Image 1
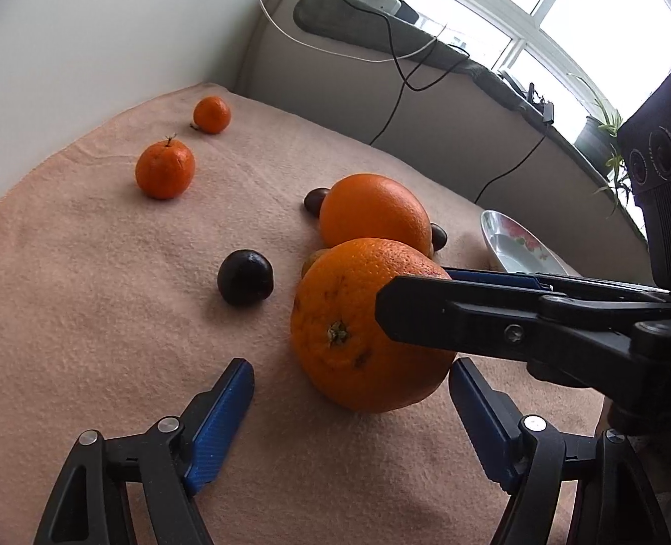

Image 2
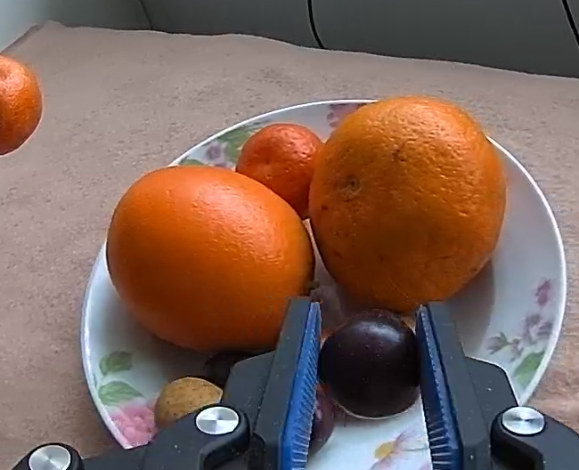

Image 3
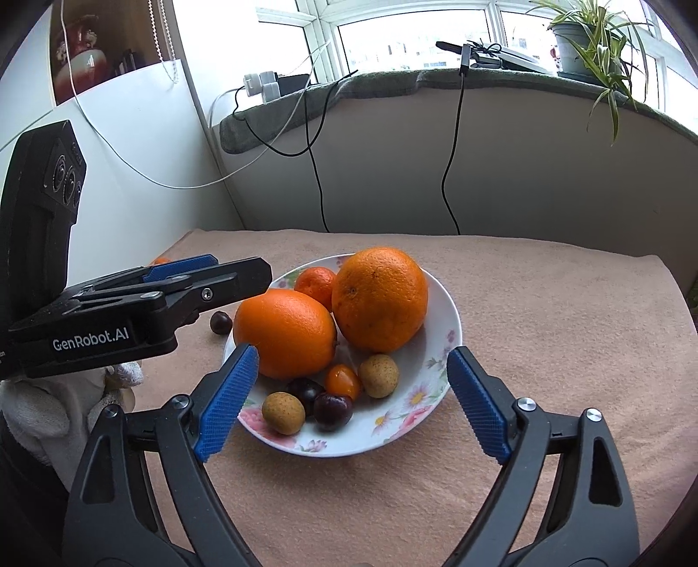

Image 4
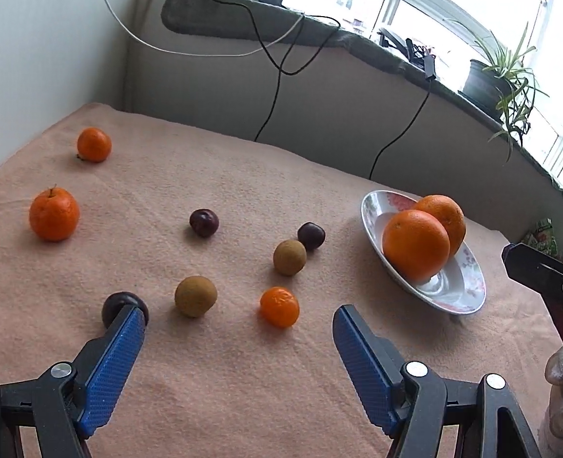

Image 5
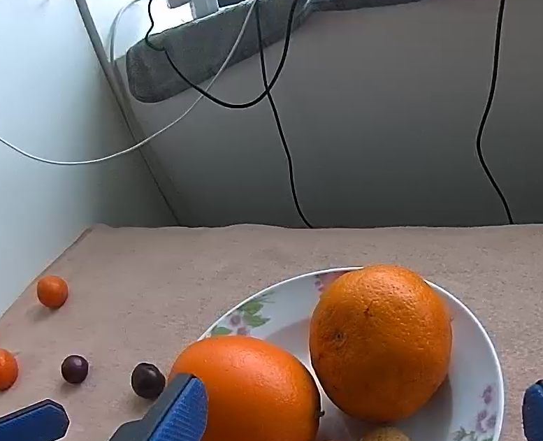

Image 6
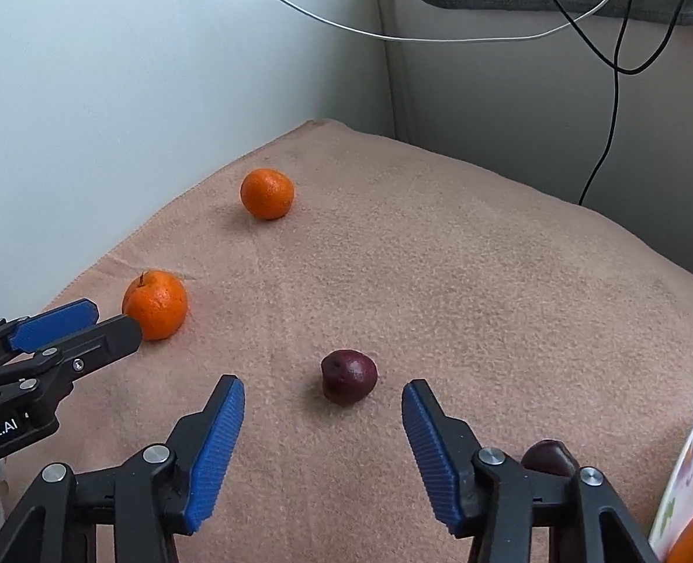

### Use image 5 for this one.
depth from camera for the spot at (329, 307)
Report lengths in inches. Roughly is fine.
I'd estimate 7 inches.

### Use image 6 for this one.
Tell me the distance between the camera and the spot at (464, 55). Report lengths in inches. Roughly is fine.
12 inches, roughly.

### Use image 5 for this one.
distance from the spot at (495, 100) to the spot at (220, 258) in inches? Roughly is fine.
I get 11 inches.

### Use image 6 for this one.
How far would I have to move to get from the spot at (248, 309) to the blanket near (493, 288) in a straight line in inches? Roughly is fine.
It's about 5 inches.

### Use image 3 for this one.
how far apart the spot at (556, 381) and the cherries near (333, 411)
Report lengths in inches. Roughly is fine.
They're about 6 inches apart.

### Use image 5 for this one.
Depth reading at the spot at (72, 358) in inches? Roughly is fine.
Approximately 13 inches.

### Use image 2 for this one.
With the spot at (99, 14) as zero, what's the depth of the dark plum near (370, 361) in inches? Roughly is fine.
Estimated -18 inches.

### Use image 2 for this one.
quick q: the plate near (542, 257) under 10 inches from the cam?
Yes

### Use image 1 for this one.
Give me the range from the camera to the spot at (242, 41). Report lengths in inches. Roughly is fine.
Estimated at 15 inches.

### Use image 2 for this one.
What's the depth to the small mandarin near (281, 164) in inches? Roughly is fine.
Close to 8 inches.

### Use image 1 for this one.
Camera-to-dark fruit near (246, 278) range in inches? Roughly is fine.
The camera is 5 inches from the dark fruit near (246, 278).

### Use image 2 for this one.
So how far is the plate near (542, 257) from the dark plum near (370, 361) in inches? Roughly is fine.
I'd say 4 inches.

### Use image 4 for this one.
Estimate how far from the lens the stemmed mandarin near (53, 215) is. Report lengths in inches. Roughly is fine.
Approximately 6 inches.

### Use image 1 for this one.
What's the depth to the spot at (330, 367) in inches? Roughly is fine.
It's 4 inches away.

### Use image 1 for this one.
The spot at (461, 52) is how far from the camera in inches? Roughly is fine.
Looks like 15 inches.

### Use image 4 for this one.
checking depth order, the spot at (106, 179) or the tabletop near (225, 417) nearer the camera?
The tabletop near (225, 417), I think.

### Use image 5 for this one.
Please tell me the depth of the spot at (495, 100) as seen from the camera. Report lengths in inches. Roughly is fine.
About 14 inches from the camera.

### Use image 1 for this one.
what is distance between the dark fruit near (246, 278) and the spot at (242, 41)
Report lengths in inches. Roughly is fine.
They're about 18 inches apart.

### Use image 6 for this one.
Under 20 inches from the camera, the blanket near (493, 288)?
Yes

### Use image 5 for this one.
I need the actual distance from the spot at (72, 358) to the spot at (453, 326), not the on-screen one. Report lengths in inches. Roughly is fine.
Around 12 inches.

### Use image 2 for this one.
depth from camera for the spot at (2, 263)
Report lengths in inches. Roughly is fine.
Somewhere near 11 inches.

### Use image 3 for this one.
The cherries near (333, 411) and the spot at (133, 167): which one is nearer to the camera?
The cherries near (333, 411) are closest.

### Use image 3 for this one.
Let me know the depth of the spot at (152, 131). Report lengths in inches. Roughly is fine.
It's roughly 14 inches from the lens.

